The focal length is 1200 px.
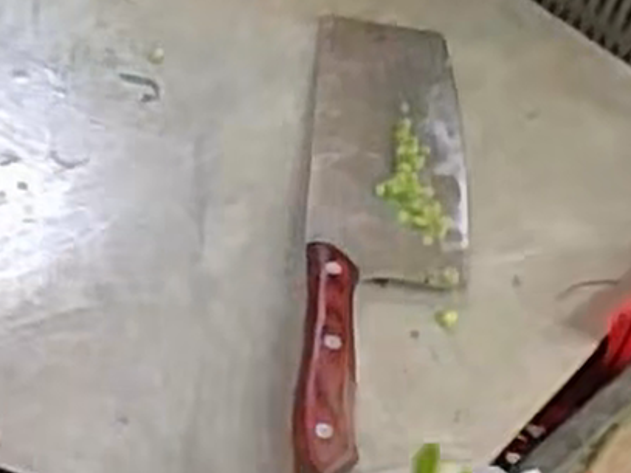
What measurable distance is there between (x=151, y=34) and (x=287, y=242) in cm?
15.4

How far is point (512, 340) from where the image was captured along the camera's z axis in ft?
1.820

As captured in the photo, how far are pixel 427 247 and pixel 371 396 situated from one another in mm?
82

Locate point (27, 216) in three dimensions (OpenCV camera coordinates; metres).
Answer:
(-0.138, -0.010, 0.569)

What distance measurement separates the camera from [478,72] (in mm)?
654

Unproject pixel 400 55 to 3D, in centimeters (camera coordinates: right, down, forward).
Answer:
(4.7, -10.0, 65.8)

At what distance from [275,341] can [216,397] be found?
0.036m

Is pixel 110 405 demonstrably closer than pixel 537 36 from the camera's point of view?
Yes

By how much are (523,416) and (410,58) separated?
8.69 inches

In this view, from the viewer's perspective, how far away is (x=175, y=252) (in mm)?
562

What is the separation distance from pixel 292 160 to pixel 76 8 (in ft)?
0.510

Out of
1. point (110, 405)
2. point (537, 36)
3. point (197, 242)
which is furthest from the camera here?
point (537, 36)

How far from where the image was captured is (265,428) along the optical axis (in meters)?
0.507

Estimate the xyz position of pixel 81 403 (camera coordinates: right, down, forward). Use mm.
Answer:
(-101, 72, 513)

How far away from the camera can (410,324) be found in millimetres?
556

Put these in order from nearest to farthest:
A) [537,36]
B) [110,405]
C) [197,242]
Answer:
[110,405], [197,242], [537,36]

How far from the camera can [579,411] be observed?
55.1 cm

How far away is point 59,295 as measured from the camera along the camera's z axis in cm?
54.4

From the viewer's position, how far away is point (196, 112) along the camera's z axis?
0.612 m

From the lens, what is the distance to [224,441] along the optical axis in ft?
1.660

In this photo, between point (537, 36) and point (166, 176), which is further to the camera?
point (537, 36)

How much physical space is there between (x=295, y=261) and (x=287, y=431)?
0.089 metres
